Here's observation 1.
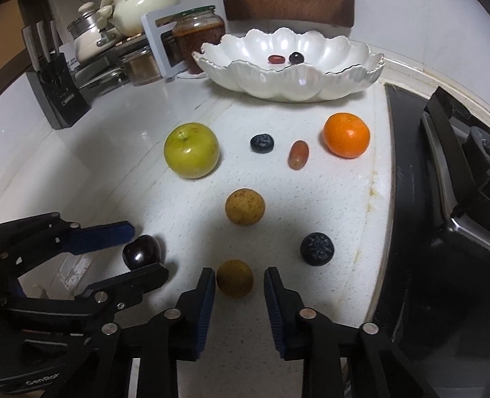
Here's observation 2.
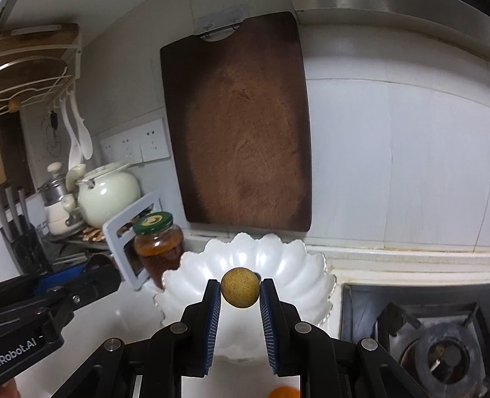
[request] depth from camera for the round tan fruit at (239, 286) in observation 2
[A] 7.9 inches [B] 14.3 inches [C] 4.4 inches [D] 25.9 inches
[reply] [C] 4.4 inches
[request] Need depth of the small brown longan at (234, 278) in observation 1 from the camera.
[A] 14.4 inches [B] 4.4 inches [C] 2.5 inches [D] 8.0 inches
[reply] [B] 4.4 inches
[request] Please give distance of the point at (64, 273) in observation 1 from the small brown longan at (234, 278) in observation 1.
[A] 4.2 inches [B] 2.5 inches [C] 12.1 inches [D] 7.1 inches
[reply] [D] 7.1 inches
